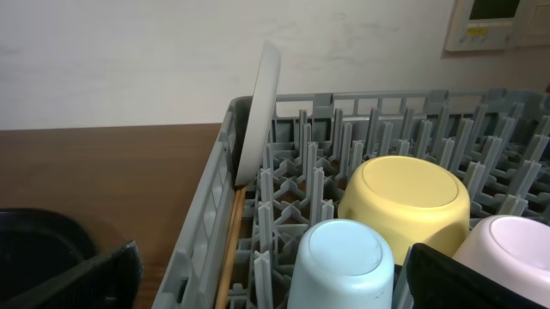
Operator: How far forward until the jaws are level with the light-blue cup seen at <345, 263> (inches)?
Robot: Approx. 2 inches
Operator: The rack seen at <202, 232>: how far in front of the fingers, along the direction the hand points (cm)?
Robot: Approx. 11 centimeters
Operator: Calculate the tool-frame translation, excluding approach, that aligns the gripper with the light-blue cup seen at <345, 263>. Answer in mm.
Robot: Right by 41 millimeters and down by 52 millimeters
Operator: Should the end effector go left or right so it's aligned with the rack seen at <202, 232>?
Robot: Left
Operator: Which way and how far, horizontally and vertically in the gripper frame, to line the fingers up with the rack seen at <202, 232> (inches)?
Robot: Left by 2 inches and down by 3 inches
